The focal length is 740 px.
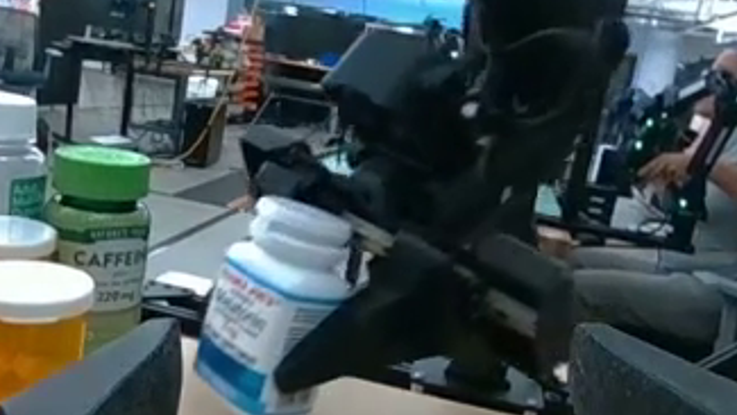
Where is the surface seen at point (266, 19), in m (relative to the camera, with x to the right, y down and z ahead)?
(-0.650, -1.187, 4.647)

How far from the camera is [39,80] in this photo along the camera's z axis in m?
4.307

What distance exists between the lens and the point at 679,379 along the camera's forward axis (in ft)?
0.279

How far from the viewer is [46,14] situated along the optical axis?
4360 millimetres

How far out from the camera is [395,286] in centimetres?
28.2

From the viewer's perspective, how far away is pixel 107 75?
457.5cm

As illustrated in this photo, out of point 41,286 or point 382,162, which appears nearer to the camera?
point 41,286

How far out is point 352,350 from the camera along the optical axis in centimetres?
28.0

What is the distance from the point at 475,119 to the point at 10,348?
7.71 inches

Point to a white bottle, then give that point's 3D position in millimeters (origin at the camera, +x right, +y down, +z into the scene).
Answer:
(268, 302), at (-39, 37, 284)

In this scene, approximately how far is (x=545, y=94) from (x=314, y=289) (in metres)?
0.120

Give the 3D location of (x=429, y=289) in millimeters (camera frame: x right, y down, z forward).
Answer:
(23, 31, 282)

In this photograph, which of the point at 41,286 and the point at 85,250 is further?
the point at 85,250

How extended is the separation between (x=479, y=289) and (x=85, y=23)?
4.661 m

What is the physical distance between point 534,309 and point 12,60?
4.597 m

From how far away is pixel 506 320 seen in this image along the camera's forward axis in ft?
0.949

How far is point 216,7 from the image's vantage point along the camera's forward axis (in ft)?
15.248
